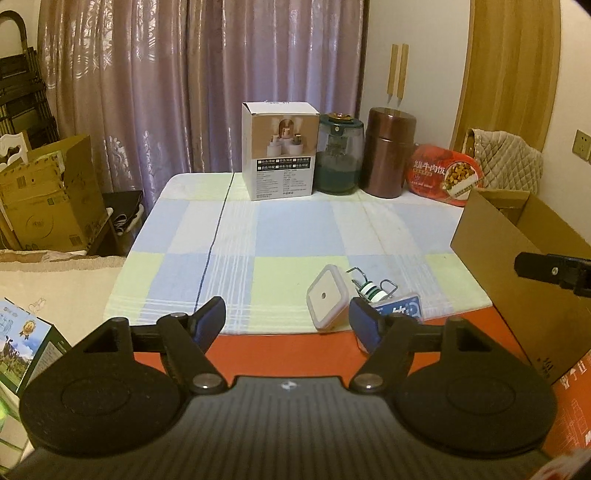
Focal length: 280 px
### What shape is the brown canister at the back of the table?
The brown canister is a tall cylinder.

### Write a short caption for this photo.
A robot gripper faces a table with boxes, jars and a few small items on a checked cloth.

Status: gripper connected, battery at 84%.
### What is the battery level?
The battery is at 84%.

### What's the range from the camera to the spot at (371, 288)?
Depth: 13.7 inches.

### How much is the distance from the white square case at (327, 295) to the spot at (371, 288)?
It's about 2.7 inches.

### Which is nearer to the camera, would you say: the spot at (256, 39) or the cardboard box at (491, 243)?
The cardboard box at (491, 243), it seems.

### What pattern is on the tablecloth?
Pastel checks

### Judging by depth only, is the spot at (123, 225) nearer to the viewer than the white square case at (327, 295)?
No.

